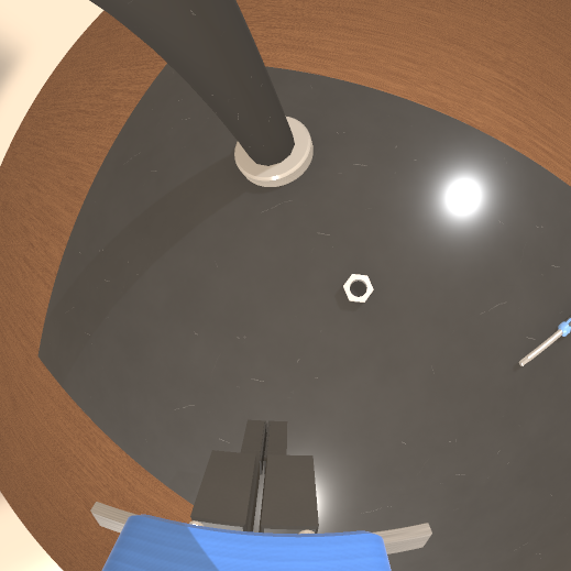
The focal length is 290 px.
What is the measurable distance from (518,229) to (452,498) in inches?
12.45

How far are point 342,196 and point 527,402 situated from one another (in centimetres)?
31.3

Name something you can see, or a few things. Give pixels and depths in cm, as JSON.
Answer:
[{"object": "screwdriver", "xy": [561, 330], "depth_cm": 21.4}, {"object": "nut", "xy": [364, 281], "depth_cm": 27.0}]

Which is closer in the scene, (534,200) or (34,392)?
(534,200)

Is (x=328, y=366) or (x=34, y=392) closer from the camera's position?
(x=328, y=366)

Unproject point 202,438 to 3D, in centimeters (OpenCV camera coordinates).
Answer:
(-10.0, 18.4, 30.8)

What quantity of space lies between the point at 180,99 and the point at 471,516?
703mm

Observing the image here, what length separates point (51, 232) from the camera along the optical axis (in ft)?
5.576

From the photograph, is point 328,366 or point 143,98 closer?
point 328,366

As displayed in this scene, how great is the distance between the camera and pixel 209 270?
32.4 centimetres

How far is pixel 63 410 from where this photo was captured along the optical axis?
153.0 cm

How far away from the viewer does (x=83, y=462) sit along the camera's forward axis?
146.1 centimetres

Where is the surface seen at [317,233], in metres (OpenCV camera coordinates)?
(0.033, -0.054, 0.299)

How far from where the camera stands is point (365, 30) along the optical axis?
4.167ft

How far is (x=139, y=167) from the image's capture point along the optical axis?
14.57 inches

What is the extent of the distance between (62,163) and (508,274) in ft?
9.115

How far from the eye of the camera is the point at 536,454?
0.212 m

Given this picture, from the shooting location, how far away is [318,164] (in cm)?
30.6
